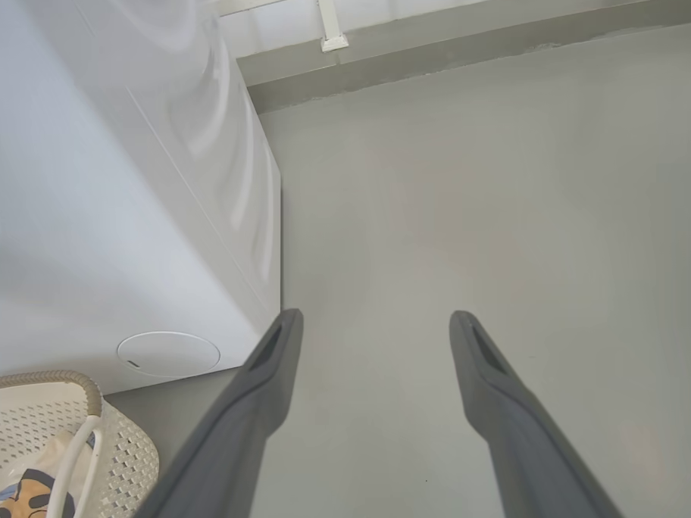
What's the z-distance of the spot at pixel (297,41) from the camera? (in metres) 1.147 metres.
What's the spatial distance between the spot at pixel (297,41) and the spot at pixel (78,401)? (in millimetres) 1098 millimetres.
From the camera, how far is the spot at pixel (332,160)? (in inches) 32.1 inches.
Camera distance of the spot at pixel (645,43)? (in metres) 0.904 metres.
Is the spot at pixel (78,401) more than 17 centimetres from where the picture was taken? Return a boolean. True
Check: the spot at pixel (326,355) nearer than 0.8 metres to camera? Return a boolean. True
